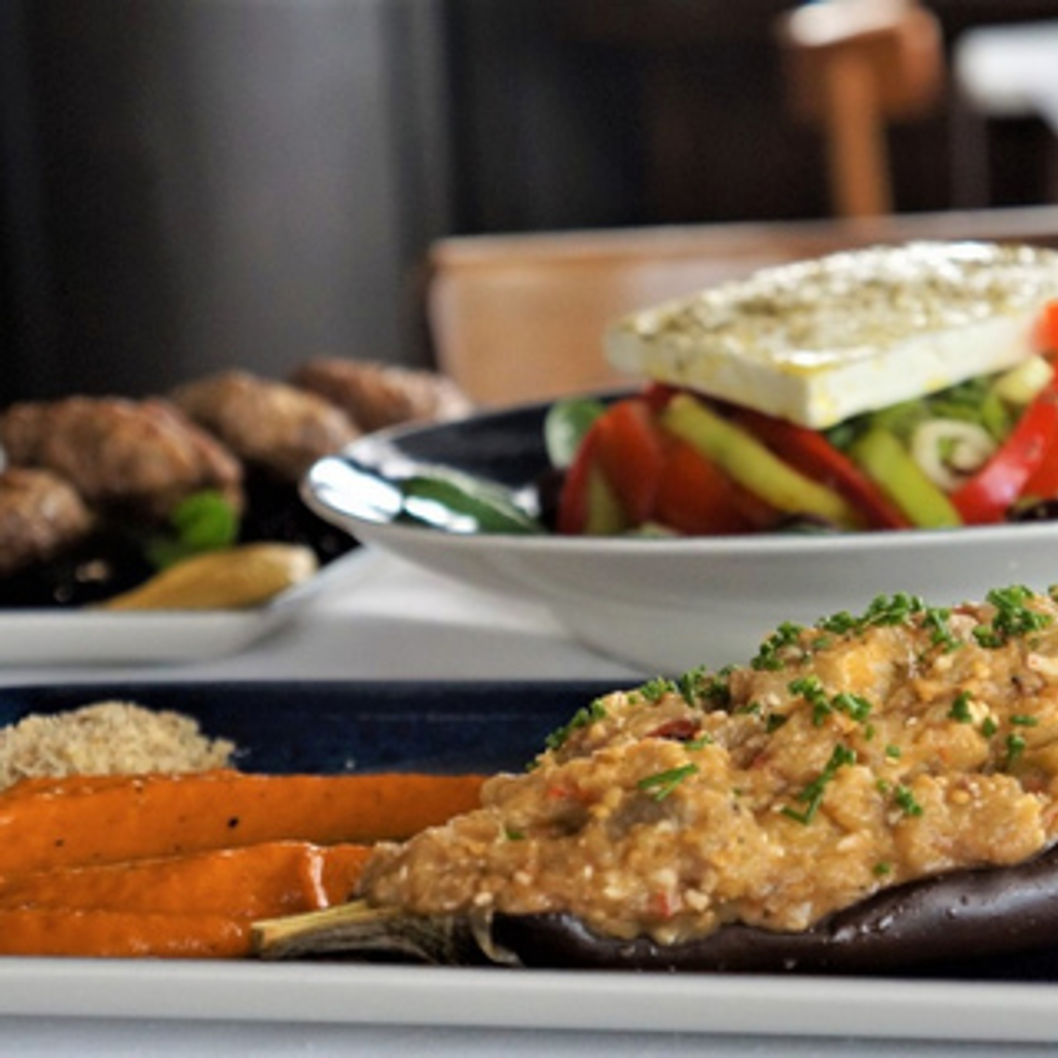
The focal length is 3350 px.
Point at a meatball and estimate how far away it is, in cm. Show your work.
Position in the image: (266, 421)
Endpoints: (173, 395), (355, 438)
Size in pixels = √((355 − 173)² + (438 − 395)²) = 187 px
True size ≈ 5.4 cm
Depth = focal length × true size ÷ size in pixels = 3350 × 5.4 ÷ 187 = 96.7 cm
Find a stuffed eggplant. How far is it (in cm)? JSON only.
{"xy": [904, 798], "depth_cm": 54.5}
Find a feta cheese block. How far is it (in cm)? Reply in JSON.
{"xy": [877, 322], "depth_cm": 74.9}
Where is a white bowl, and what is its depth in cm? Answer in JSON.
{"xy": [851, 570], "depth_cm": 67.9}
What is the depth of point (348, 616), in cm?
80.0
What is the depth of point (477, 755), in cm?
65.7
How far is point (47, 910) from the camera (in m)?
0.559
